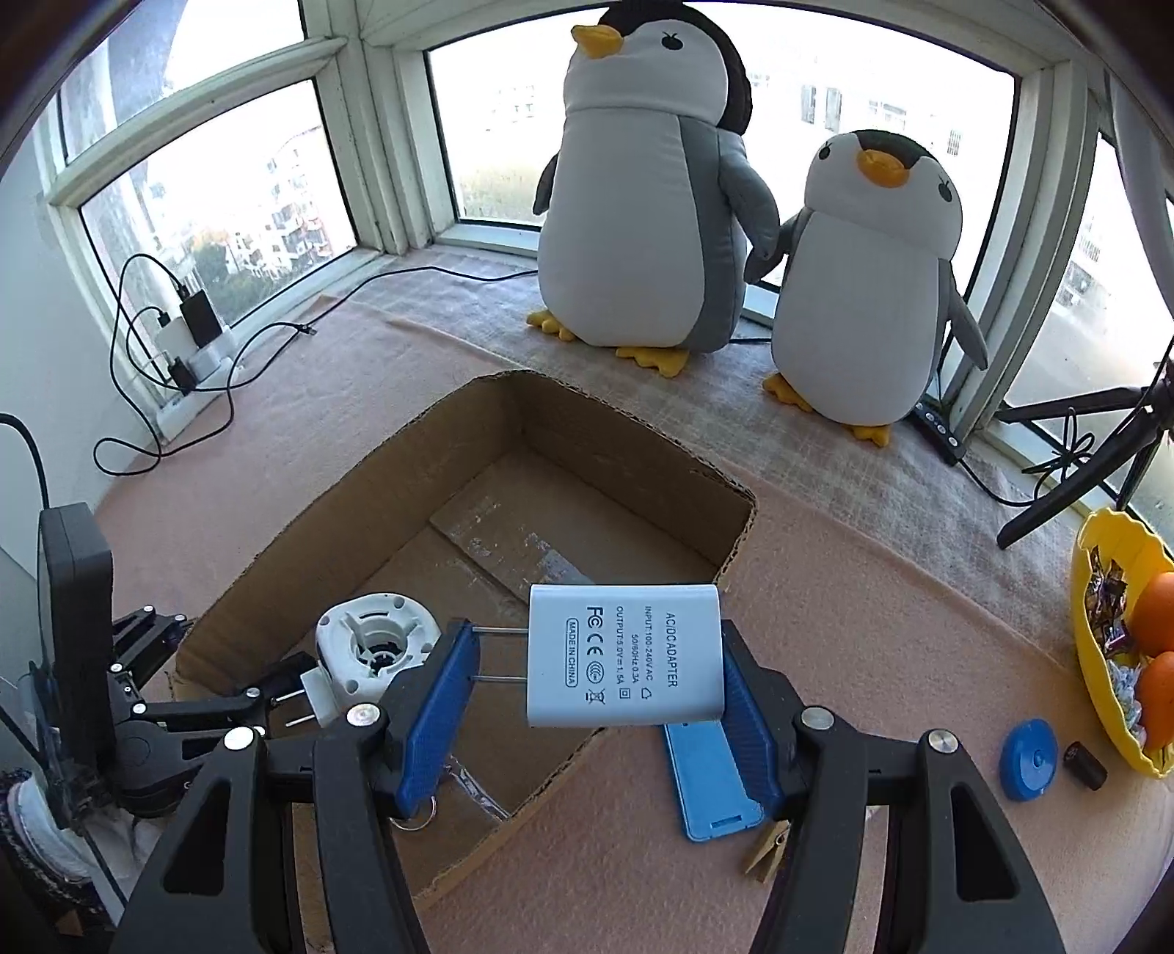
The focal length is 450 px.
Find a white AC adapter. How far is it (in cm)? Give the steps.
Pixel: (624, 654)
Endpoints: (527, 656), (723, 656)
Size in pixels = 723 − 527 = 196 px
Real size ≈ 4.6 cm
Distance from the camera = focal length × real size / size in pixels = 450 × 4.6 / 196 = 10.6 cm
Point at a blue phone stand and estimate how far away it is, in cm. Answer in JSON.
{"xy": [716, 778], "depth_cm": 16.9}
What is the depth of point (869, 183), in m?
0.167
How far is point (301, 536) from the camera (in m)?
0.197
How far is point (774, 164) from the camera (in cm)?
26.6
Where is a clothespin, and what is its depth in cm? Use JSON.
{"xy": [767, 856], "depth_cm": 14.2}
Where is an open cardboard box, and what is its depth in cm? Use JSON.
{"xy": [639, 441], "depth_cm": 21.6}
